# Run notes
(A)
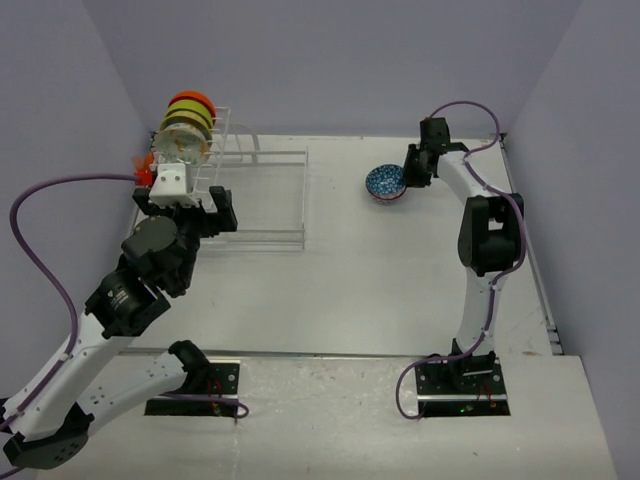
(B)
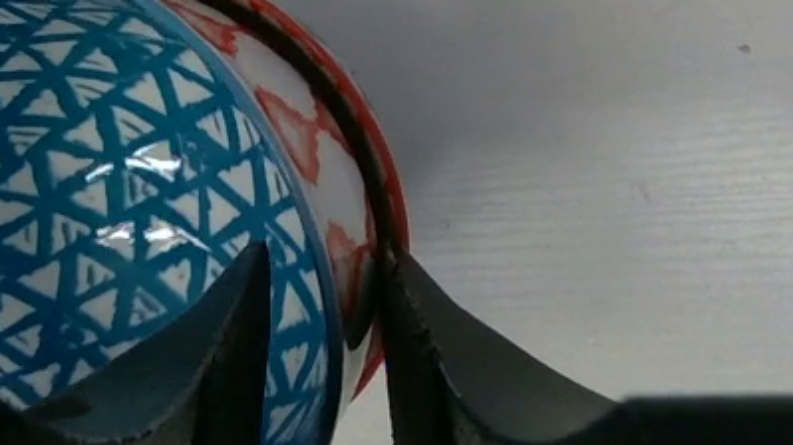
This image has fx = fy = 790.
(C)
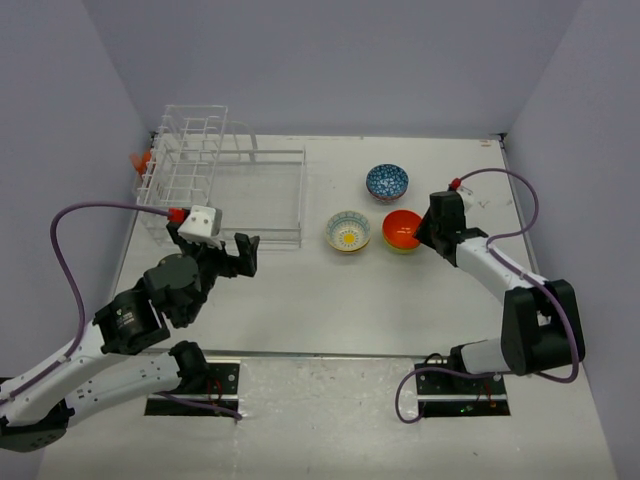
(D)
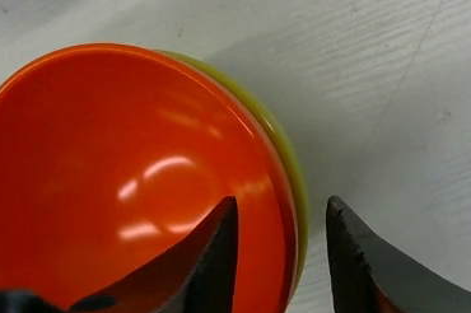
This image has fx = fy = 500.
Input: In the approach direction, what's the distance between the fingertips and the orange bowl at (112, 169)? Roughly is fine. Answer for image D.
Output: 3 centimeters in the pointing direction.
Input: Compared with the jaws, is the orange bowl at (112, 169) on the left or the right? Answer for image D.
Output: Easy: left.
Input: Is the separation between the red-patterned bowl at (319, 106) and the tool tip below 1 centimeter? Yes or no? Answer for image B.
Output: no
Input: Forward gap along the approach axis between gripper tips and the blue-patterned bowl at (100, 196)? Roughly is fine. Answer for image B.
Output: Something like 3 centimeters.
